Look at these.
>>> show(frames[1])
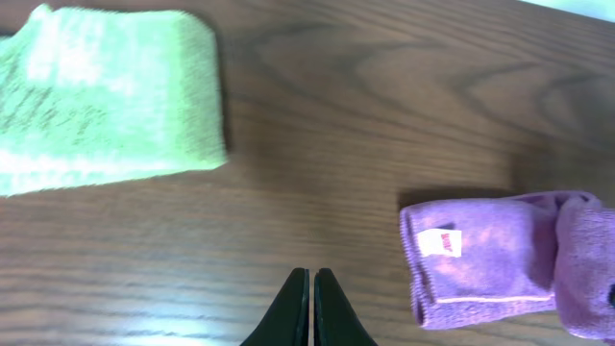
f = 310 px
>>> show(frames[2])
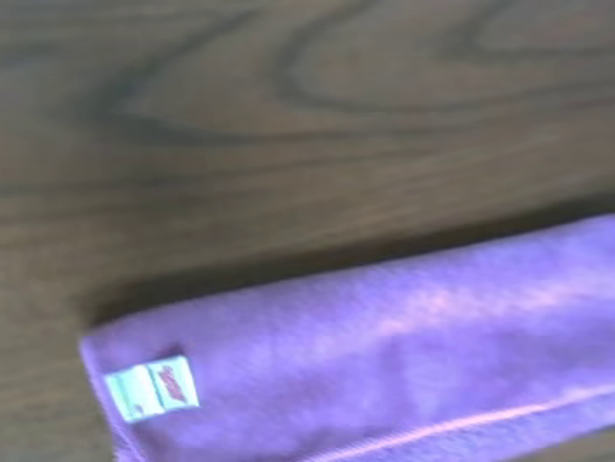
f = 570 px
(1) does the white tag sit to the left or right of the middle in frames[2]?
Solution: left
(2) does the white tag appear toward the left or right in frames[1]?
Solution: right
